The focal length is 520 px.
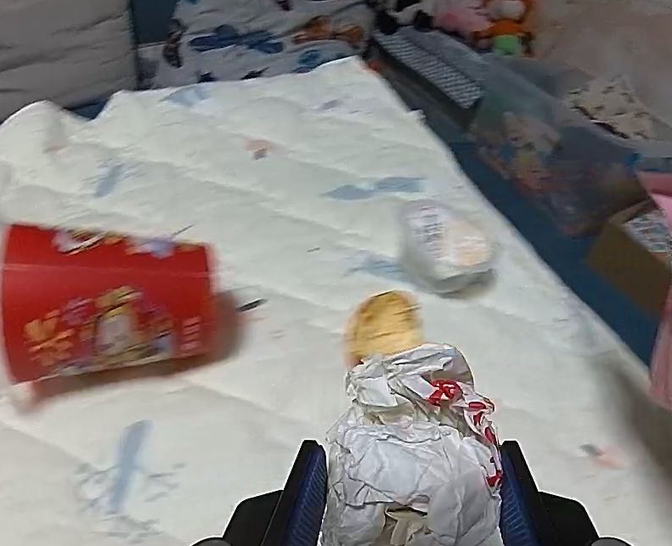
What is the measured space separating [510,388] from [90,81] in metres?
1.38

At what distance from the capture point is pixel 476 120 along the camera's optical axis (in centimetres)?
120.9

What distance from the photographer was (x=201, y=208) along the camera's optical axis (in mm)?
374

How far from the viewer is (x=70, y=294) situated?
209mm

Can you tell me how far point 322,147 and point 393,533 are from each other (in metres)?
0.40

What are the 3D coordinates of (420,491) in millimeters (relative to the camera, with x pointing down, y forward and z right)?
(47, 105, 18)

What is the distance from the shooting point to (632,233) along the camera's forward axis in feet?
2.77

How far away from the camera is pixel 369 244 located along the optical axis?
366 millimetres

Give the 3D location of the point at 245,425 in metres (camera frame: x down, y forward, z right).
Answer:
(0.072, 0.242, -0.045)

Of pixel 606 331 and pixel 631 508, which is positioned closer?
pixel 631 508

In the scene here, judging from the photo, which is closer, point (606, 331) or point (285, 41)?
point (606, 331)

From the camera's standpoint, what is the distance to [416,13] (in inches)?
57.48

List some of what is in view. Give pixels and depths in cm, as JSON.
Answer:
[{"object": "round biscuit", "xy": [383, 324], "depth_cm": 27.6}, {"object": "lidded plastic tub", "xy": [448, 244], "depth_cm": 32.9}, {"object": "red paper cup", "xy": [110, 310], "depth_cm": 21.8}]

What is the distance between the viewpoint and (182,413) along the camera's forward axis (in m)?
0.24

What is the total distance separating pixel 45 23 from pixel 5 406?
4.344ft

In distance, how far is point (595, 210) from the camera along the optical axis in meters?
0.95

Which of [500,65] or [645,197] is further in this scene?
[500,65]

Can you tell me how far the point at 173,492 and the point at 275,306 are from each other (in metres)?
0.13
